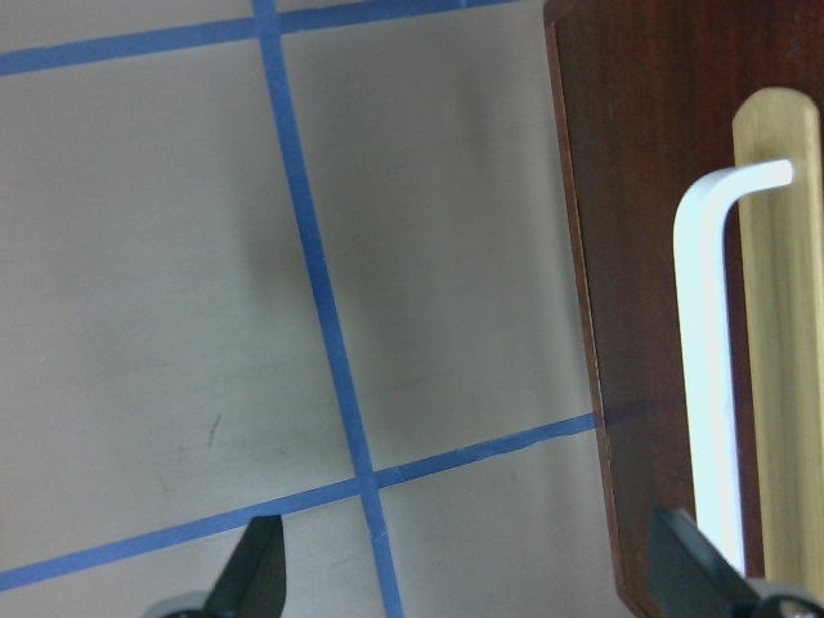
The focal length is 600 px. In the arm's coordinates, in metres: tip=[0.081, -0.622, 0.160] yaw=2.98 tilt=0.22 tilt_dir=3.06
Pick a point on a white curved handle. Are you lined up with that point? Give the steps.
White curved handle: at (704, 206)
Spot straight below the gripper: (372, 389)
Offset right in the picture ≈ 0.073 m
Offset up in the picture ≈ 0.085 m
Picture right, in the arm's axes = (cos(yaw), sin(yaw)) = (cos(2.98), sin(2.98)) = (-0.987, 0.161)
Picture up, in the arm's axes = (-sin(yaw), cos(yaw)) = (-0.161, -0.987)
Move = offset right × picture right + offset up × picture up = 0.073 × (-0.987, 0.161) + 0.085 × (-0.161, -0.987) = (-0.086, -0.072) m
Goal = tip + move = (0.081, -0.622) + (-0.086, -0.072) = (-0.005, -0.694) m
Length of the move = √((-0.086)² + (-0.072)²) = 0.112 m
Lined up (within 0.02 m)? 0.112 ≥ 0.02, so no
